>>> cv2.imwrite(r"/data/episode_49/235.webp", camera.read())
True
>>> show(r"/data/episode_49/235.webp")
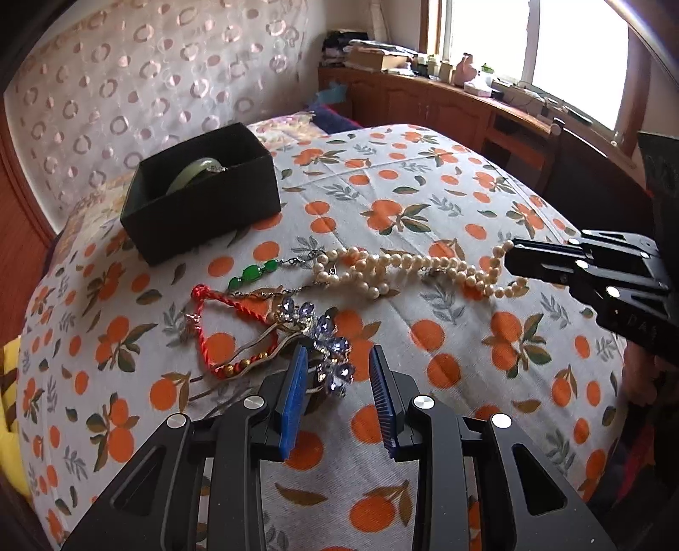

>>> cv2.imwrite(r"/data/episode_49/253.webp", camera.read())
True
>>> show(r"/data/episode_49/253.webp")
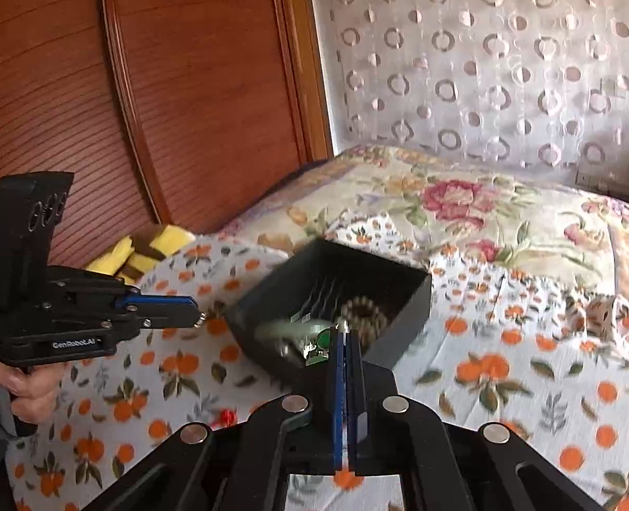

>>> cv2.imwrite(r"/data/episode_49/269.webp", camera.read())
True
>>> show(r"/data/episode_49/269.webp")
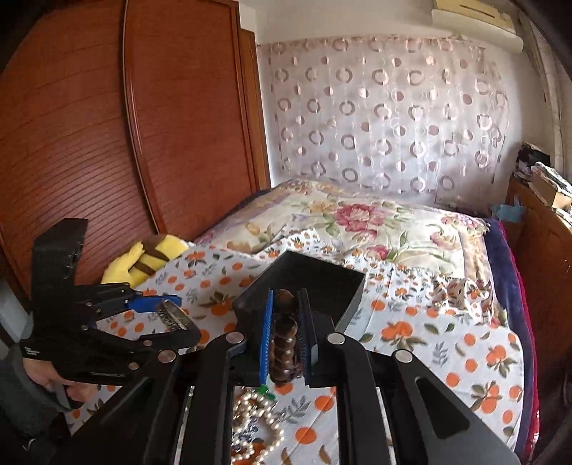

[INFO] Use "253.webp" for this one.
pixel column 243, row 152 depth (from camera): 1135 mm
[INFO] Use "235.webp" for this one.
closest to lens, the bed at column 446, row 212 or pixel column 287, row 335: pixel column 287, row 335
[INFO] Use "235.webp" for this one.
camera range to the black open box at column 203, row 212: 174 mm
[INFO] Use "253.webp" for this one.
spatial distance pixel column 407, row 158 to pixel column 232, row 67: 811 mm
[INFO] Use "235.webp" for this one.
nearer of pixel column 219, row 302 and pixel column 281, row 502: pixel column 281, row 502
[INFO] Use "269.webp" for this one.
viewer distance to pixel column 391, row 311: 277 mm
